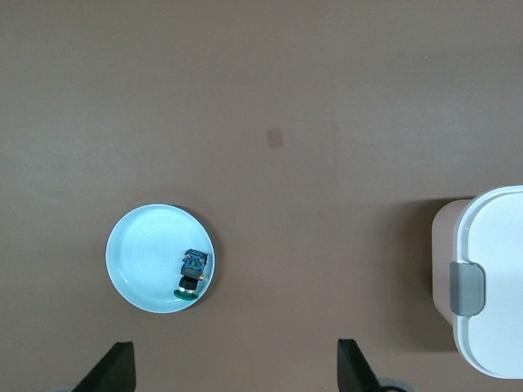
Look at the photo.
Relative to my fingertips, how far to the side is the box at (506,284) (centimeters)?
30.4 centimeters right
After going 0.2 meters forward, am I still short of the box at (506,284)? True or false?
True
